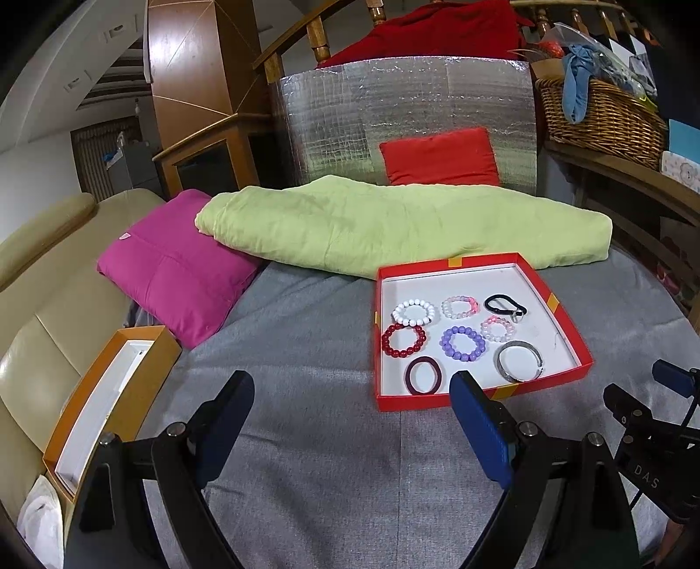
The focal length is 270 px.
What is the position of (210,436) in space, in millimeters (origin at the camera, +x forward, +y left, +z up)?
(68, 44, -43)

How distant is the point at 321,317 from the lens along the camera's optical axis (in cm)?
42.8

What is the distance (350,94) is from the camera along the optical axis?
30.49 inches

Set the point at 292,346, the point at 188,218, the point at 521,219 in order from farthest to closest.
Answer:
the point at 188,218 → the point at 521,219 → the point at 292,346

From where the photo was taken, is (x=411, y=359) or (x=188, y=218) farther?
(x=188, y=218)

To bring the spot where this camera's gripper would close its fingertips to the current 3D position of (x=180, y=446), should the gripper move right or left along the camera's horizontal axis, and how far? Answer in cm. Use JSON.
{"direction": "left", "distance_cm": 5.0}

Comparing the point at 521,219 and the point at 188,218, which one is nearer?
the point at 521,219

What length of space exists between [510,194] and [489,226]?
0.170 m

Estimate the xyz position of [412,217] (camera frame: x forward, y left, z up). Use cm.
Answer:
(50.3, -12.4, 16.3)

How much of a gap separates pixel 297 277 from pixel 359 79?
0.792 m

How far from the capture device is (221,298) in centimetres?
48.2

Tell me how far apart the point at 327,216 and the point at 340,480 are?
44.3 centimetres

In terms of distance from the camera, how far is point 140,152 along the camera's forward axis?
2.721 meters

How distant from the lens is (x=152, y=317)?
465 millimetres

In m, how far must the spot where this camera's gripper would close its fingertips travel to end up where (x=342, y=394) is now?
0.188

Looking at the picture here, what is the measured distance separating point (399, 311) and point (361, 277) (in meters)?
0.133

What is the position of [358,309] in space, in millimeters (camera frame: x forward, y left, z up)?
(432, -14, -14)

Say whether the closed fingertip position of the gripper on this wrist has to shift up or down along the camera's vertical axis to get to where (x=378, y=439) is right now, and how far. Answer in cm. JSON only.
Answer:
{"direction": "down", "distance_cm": 10.6}

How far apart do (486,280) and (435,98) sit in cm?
77.2

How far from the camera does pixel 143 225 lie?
1.585 ft

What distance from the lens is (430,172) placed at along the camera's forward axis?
2.718 feet

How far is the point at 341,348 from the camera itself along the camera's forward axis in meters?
0.366

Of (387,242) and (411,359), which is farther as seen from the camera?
(387,242)

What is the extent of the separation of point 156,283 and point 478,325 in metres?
0.569

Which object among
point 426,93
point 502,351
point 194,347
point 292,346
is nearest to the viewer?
point 502,351

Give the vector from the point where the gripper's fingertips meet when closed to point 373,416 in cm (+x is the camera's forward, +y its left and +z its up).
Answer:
(14.0, -2.6, -9.1)

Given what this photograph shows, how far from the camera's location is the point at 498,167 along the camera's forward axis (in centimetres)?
82.7
